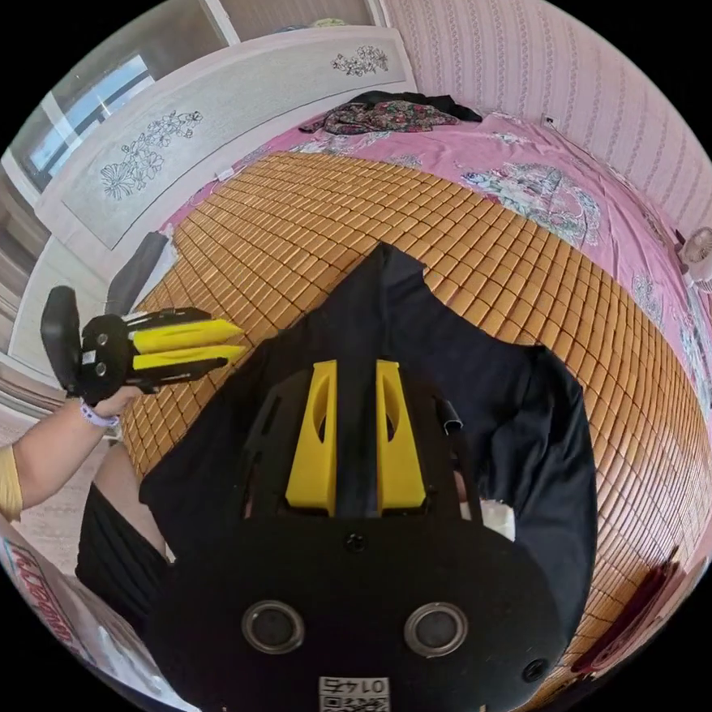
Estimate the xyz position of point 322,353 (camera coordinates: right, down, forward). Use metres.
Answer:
(-0.038, -0.003, 0.256)

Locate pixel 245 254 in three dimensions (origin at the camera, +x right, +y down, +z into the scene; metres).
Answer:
(-0.217, -0.201, 0.395)

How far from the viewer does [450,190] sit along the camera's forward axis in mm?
374

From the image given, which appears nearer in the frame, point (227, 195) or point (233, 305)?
point (233, 305)

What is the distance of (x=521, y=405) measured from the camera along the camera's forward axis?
217 millimetres

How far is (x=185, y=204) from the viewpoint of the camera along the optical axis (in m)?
0.618

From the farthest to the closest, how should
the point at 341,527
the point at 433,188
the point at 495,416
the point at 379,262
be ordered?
the point at 433,188 > the point at 379,262 > the point at 495,416 > the point at 341,527

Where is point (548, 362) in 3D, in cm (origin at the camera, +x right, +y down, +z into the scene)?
(23.1, 0.7, 21.7)

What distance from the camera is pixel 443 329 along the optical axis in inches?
10.51

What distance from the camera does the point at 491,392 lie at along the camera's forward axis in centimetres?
23.2

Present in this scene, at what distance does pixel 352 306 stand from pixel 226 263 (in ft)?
1.021

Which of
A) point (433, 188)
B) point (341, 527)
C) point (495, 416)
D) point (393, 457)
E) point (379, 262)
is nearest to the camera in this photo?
point (341, 527)

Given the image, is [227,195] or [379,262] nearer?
[379,262]

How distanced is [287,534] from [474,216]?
476mm

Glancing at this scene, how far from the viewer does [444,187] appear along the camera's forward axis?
37.8cm

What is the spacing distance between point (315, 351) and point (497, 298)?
0.252 meters

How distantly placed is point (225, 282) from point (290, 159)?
1.752 ft

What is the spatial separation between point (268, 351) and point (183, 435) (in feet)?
0.650

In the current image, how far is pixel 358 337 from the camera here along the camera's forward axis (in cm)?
26.1

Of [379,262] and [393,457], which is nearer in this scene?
[393,457]

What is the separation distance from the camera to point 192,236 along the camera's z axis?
1.626ft

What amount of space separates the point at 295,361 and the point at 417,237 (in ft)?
0.883

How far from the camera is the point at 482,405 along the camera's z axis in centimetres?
22.8
